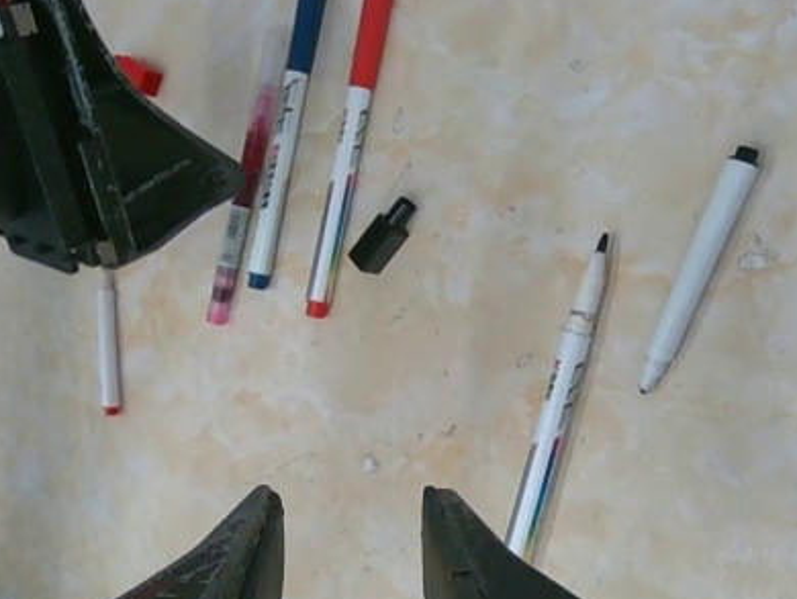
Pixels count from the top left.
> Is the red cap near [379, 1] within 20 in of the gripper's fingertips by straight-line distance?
yes
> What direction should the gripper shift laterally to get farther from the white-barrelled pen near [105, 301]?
right
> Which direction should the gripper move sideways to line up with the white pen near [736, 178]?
right
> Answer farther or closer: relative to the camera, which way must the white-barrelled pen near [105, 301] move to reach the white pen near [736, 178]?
closer
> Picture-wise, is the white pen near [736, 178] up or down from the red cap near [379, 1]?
down
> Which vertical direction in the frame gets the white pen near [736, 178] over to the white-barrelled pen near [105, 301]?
down
